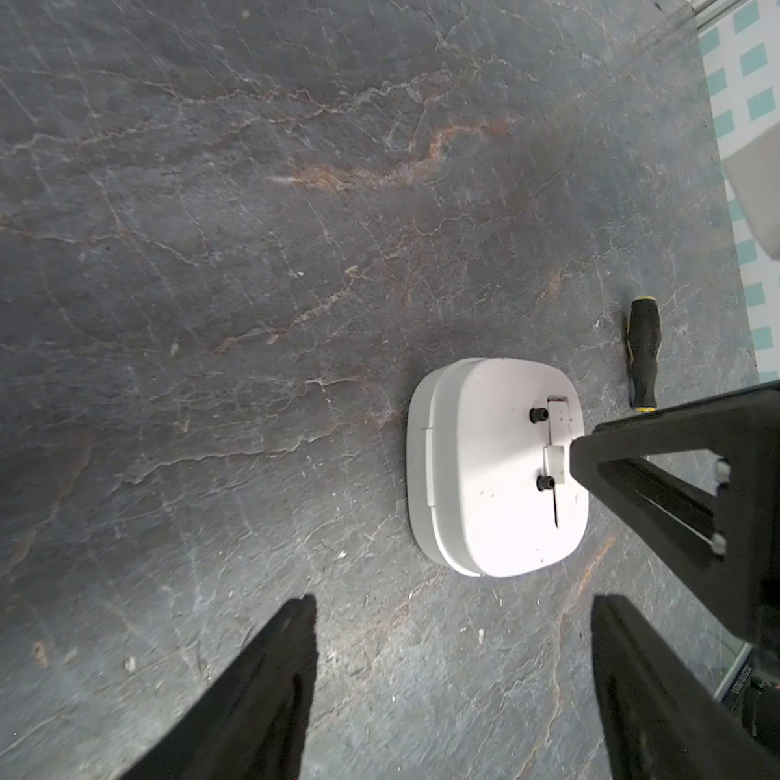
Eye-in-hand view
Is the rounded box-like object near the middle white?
Yes, it is white.
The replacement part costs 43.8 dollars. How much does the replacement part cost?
The replacement part costs 43.8 dollars.
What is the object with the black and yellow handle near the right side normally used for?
Turning screws
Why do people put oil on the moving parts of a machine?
Oil reduces friction and wear between the moving parts.
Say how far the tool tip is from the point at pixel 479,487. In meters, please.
0.087 m.
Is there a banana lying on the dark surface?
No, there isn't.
